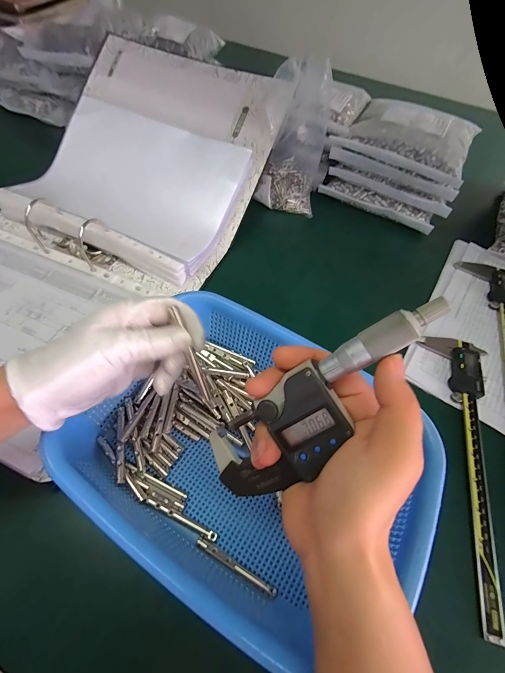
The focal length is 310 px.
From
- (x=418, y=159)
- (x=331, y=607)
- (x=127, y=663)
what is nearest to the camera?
(x=331, y=607)

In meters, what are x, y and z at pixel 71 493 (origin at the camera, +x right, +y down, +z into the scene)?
(-0.128, 0.111, 0.217)

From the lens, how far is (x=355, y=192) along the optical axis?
0.516 metres

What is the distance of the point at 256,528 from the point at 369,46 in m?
1.939

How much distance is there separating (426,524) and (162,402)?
245mm

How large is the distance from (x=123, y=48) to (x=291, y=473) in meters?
0.692

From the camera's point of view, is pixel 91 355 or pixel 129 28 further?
pixel 129 28

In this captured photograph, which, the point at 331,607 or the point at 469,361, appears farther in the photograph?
the point at 469,361

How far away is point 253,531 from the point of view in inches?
10.59

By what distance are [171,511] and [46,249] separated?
0.380 metres

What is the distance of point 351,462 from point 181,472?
0.196 m

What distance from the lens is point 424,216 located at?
48.9cm

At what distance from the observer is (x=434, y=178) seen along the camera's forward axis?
0.435 metres

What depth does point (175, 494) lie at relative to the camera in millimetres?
274

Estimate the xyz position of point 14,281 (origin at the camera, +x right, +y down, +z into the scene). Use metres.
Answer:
(-0.306, -0.071, 0.395)

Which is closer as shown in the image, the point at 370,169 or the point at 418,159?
the point at 418,159

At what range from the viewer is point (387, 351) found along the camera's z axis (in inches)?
6.27

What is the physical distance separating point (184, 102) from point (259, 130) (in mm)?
137

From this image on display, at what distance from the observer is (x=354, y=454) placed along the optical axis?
0.150 metres

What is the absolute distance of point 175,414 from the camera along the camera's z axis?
1.023ft

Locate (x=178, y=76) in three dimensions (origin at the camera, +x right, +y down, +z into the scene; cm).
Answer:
(-12.2, -42.6, 50.3)

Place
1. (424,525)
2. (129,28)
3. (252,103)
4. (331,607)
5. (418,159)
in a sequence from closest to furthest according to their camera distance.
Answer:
(331,607)
(424,525)
(418,159)
(252,103)
(129,28)

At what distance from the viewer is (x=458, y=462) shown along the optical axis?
324mm
